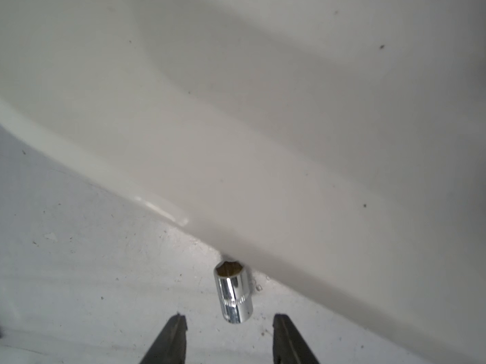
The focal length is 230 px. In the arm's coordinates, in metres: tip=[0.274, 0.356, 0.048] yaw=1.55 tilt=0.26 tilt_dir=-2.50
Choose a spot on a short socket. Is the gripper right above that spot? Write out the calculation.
Short socket: pixel (230, 272)
Where the gripper would land: (239, 287)
Offset right in the image ≈ -0.005 m
Offset up in the image ≈ 0.008 m
Image right, in the arm's axes = (cos(yaw), sin(yaw)) = (cos(1.55), sin(1.55)) = (0.021, 1.000)
Image up, in the arm's axes = (-sin(yaw), cos(yaw)) = (-1.000, 0.021)
Move = offset right * image right + offset up * image up = -0.005 * (0.021, 1.000) + 0.008 * (-1.000, 0.021) = (-0.008, -0.005) m
New position = tip + move = (0.274, 0.356) + (-0.008, -0.005) = (0.266, 0.351) m
Distance to move = sqrt((-0.008)^2 + (-0.005)^2) = 0.009 m
Lined up (within 0.02 m)? 0.009 < 0.02, so yes
